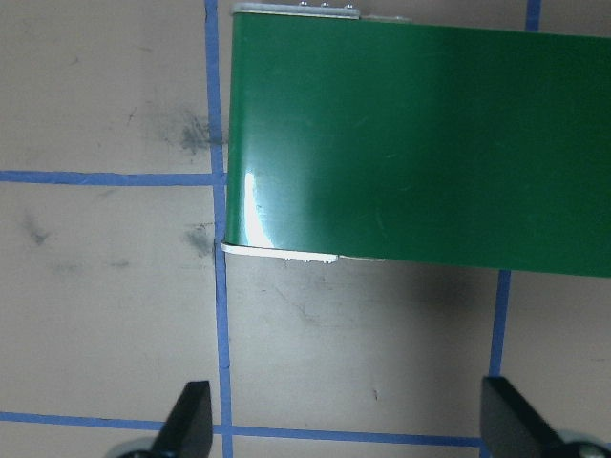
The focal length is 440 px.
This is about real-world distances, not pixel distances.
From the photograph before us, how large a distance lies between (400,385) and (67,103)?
37.7cm

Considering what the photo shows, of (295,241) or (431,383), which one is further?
(431,383)

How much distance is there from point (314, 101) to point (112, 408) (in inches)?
13.70

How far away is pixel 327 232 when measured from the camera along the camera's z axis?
298mm

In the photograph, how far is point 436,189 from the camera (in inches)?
11.38

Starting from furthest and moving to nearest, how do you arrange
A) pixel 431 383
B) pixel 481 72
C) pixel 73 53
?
pixel 431 383
pixel 73 53
pixel 481 72

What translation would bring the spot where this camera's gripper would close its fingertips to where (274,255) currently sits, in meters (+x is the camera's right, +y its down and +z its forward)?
(-0.036, -0.040, 0.143)

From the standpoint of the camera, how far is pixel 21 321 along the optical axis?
41.0 cm

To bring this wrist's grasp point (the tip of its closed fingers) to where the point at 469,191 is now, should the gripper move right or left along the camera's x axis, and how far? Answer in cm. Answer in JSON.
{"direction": "right", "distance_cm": 9.2}

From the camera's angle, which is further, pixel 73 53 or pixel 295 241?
pixel 73 53

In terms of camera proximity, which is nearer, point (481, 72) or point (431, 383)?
point (481, 72)

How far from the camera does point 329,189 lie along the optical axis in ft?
0.961

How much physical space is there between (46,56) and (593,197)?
1.388 ft

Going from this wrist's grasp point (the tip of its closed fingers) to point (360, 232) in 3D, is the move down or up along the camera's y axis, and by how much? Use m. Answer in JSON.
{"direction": "up", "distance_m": 0.056}

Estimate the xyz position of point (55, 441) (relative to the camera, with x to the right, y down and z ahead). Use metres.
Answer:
(-0.251, 0.211, 0.434)

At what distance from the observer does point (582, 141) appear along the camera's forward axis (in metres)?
0.280

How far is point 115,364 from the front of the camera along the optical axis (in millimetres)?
412

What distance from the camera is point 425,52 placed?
27.5 centimetres

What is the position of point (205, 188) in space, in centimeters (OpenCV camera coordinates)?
(-8.8, -3.4, 37.3)

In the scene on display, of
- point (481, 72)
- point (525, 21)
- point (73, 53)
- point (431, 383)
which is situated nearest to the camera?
point (481, 72)

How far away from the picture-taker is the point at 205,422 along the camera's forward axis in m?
0.139

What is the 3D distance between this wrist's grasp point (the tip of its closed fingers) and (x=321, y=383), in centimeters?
25.6

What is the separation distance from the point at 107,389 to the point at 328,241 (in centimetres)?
27.8

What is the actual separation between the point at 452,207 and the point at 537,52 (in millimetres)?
108

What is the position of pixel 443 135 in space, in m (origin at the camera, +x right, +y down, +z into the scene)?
(0.086, -0.060, 0.283)

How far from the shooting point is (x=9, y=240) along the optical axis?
394mm

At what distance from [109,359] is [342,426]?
0.226m
